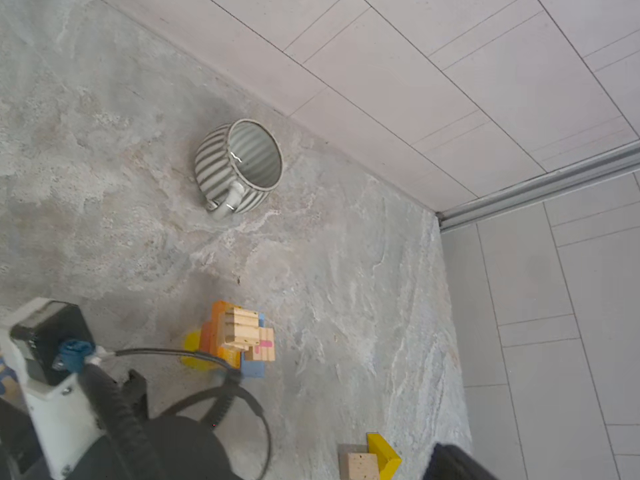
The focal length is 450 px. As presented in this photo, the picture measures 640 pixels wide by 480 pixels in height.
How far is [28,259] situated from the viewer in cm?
35.5

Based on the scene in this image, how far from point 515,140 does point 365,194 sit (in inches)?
10.23

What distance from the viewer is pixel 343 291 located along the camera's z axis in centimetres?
69.5

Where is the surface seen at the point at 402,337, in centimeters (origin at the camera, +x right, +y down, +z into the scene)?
(12.1, 14.5, 77.8)

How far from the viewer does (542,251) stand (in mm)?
928

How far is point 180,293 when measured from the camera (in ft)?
1.544

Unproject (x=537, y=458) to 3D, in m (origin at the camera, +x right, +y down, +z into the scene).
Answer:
(0.337, 0.328, 0.848)

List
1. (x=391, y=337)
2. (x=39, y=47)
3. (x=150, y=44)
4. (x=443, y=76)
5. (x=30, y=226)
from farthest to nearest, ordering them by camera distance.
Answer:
(x=391, y=337) > (x=443, y=76) > (x=150, y=44) > (x=39, y=47) > (x=30, y=226)

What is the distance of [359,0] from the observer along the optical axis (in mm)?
570

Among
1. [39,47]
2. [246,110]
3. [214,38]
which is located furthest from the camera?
[246,110]

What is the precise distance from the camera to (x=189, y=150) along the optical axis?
535mm

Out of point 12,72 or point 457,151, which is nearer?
point 12,72

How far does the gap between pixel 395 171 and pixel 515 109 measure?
21.7cm

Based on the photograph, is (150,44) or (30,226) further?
(150,44)

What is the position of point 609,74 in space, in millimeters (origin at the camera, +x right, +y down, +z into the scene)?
(385, -216, 715)

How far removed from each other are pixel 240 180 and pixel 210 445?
33.0cm

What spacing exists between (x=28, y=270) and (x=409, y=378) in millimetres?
588

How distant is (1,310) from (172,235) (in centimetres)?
19.2

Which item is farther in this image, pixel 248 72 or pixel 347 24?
pixel 248 72

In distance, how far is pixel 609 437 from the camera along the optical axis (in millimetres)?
803

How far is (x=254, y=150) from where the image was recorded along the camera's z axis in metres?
0.548

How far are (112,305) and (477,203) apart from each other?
798 mm

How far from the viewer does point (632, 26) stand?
2.103 feet
